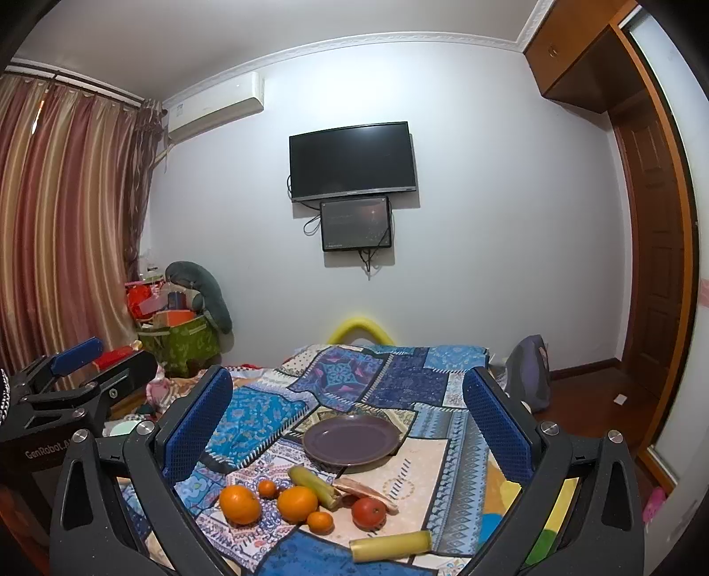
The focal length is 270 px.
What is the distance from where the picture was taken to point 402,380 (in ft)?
2.449

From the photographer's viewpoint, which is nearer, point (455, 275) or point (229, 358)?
point (455, 275)

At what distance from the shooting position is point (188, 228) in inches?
69.32

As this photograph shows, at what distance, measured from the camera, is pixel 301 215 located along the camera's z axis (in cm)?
161.2

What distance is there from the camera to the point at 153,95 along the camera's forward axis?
56.09 inches

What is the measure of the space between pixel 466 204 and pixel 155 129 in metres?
2.472

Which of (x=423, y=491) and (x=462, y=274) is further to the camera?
(x=462, y=274)

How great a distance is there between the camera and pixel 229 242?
1.719m

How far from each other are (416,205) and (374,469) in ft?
4.566

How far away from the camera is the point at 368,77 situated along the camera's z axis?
1.384 metres

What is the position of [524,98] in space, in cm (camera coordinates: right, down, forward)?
(121.9, -133.2, 120.8)

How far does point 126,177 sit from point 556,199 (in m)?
3.070

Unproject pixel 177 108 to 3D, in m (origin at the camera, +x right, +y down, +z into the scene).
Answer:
(-1.337, -1.463, 1.487)

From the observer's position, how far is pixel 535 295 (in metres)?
1.424

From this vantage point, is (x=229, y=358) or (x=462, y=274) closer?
(x=462, y=274)

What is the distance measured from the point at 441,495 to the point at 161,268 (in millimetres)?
2271

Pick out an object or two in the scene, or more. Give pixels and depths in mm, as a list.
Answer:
- dark purple plate (350, 440): 506 mm
- red tomato (368, 511): 287 mm

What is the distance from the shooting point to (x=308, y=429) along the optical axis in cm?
53.4
